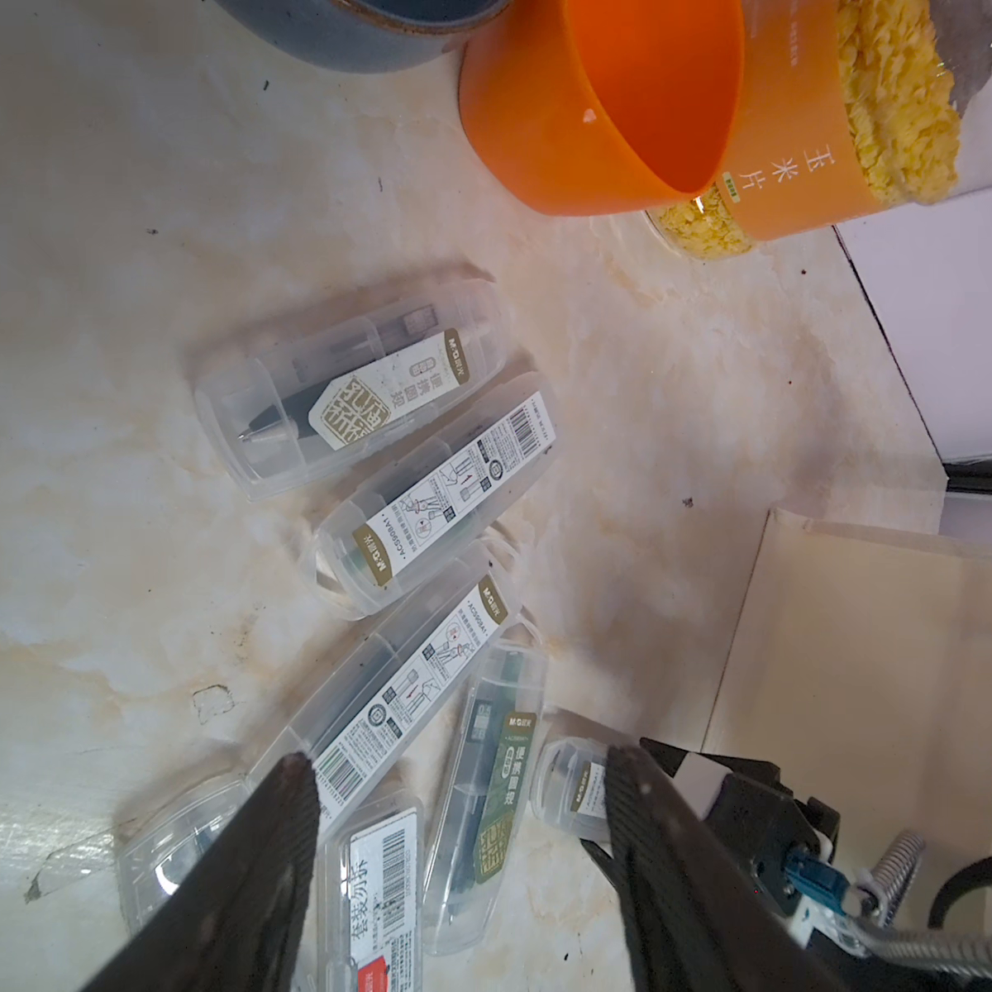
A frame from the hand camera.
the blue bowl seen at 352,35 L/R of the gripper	Left
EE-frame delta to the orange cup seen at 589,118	4.7cm right; 10.5cm up; 16.3cm forward
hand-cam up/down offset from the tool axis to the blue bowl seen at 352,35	12.1cm up
